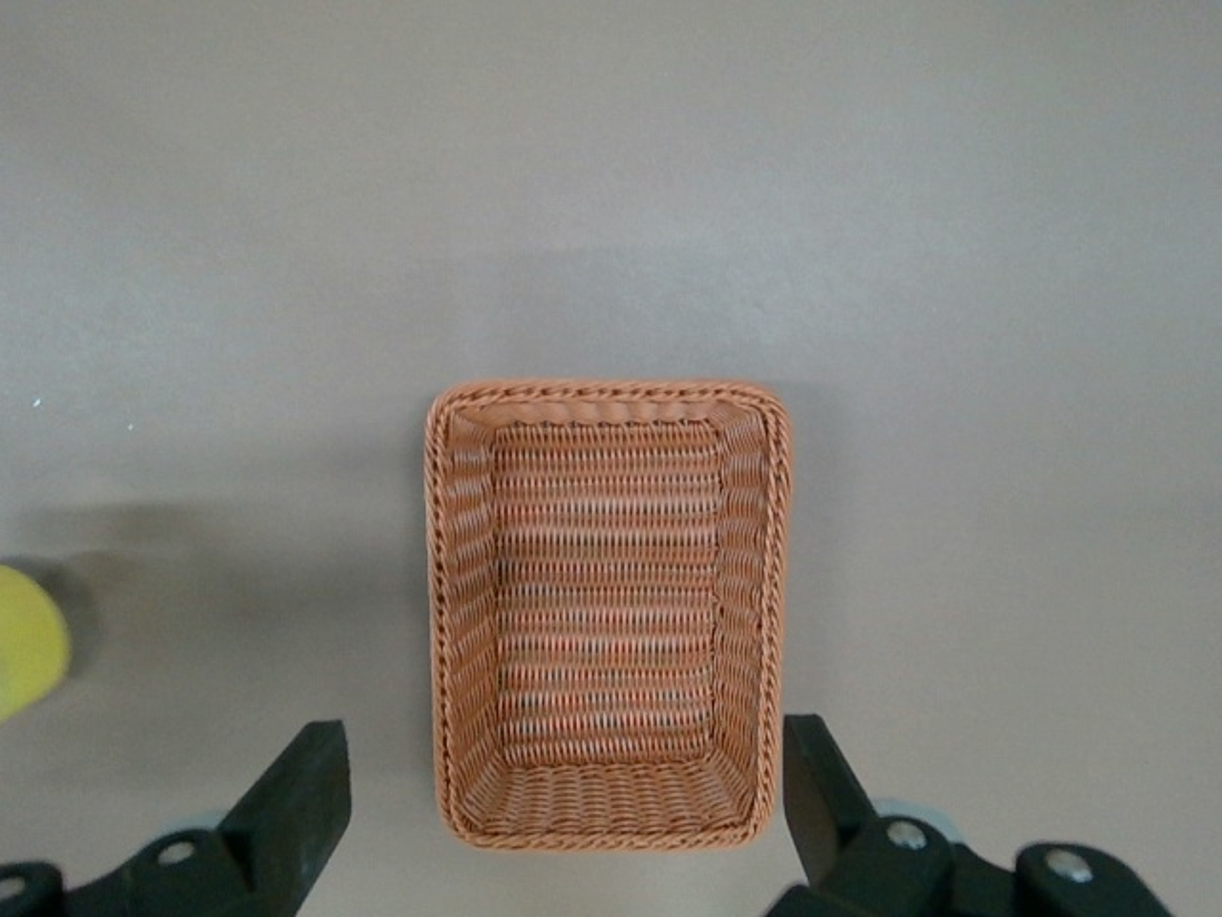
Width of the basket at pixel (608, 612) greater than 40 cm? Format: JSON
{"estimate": false}
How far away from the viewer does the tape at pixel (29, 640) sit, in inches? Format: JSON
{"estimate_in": 20}
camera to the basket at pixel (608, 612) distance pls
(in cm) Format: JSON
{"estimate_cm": 57}
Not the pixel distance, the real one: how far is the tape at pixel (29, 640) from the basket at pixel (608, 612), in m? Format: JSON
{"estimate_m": 0.41}
